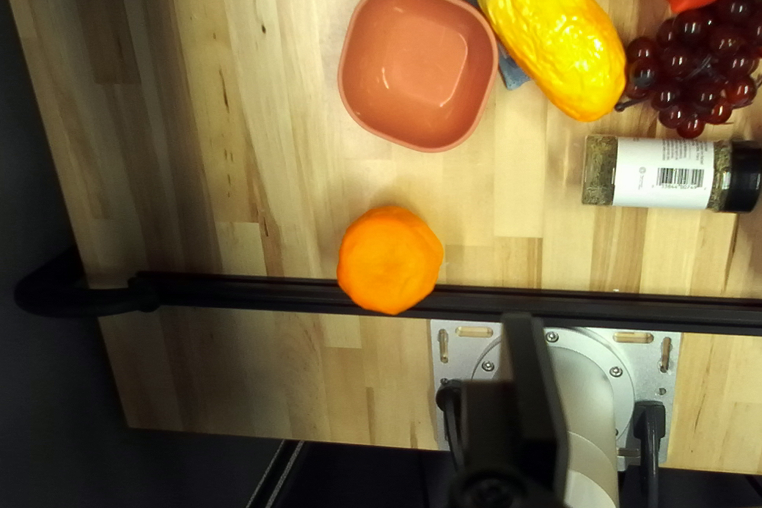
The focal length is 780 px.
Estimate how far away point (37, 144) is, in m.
0.608
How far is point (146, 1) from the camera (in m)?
0.517
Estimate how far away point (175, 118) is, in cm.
55.5
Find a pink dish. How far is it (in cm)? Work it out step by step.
Pixel: (421, 43)
Edges: (343, 44), (489, 90)
Apparent size = √((489 - 343)² + (90 - 44)²) = 153 px
Real size ≈ 9.5 cm
Depth = focal length × real size / apparent size = 780 × 9.5 / 153 = 48.4 cm
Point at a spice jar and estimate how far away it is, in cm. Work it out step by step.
Pixel: (645, 173)
Edges: (582, 169), (761, 178)
Apparent size = √((761 - 582)² + (178 - 169)²) = 179 px
Real size ≈ 10.7 cm
Depth = focal length × real size / apparent size = 780 × 10.7 / 179 = 46.6 cm
